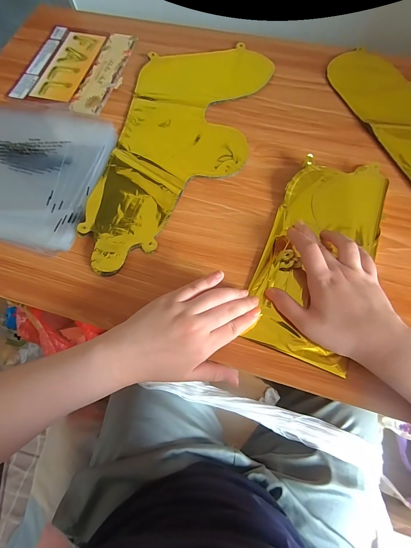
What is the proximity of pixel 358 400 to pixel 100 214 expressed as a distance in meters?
0.370

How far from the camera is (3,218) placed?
0.362m

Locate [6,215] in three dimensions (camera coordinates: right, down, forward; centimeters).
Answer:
(-26.9, -7.9, 36.3)

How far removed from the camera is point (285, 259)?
325mm

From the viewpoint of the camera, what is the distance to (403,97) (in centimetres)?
40.7

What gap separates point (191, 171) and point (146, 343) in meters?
0.248

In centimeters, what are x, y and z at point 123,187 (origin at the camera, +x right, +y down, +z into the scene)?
(-11.1, -11.8, 36.4)

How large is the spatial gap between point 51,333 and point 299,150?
513 mm

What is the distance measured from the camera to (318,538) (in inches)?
14.97

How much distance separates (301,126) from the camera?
0.402 meters

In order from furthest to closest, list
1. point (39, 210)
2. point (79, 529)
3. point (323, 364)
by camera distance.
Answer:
point (79, 529)
point (39, 210)
point (323, 364)

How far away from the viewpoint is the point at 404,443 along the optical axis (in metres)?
0.735

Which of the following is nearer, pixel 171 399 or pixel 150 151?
pixel 150 151

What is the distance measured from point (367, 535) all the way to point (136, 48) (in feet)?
3.105

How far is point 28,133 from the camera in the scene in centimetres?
40.3

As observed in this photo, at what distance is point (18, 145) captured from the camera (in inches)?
15.69

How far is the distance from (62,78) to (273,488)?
740mm

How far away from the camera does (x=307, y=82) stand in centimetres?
42.8

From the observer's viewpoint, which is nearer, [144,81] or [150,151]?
[150,151]

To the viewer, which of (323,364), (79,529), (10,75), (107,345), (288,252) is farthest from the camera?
(10,75)

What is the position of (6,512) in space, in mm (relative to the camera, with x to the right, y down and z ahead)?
(-392, 470, 527)

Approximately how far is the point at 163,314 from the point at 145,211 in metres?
0.154

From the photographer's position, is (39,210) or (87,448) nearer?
(39,210)
